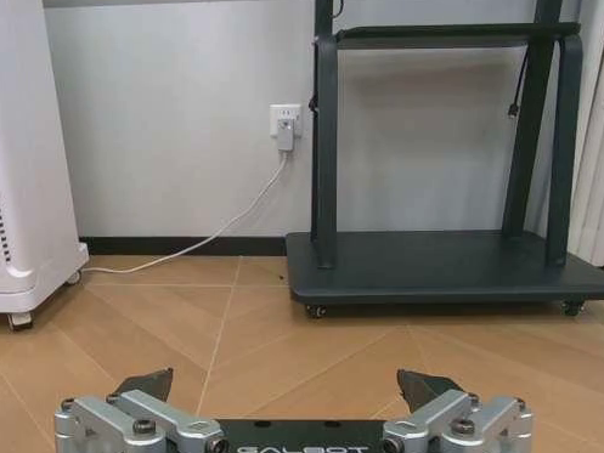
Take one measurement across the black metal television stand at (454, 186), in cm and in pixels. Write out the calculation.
Real span ≈ 55.9 cm
Edge pixels: (454, 26), (455, 302)
Span in pixels = √((455 − 454)² + (302 − 26)²) = 276 px
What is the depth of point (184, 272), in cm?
133.1
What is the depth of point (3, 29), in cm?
86.4
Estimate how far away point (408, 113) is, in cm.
128.2
